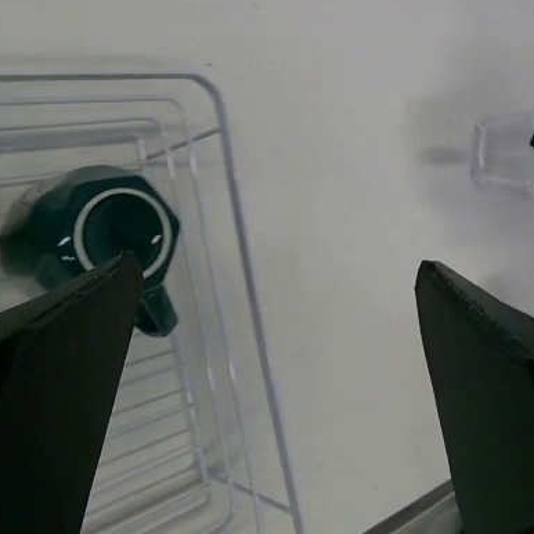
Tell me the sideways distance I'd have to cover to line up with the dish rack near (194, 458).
Looks like 7.3 centimetres left.
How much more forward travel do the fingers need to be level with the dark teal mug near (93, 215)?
Around 7.5 centimetres forward.
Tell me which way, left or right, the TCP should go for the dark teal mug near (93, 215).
Left, that's it.
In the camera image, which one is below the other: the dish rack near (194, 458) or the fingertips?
In the camera image, the dish rack near (194, 458) is below the fingertips.
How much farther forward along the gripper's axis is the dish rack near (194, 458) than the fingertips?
Something like 3.0 centimetres.
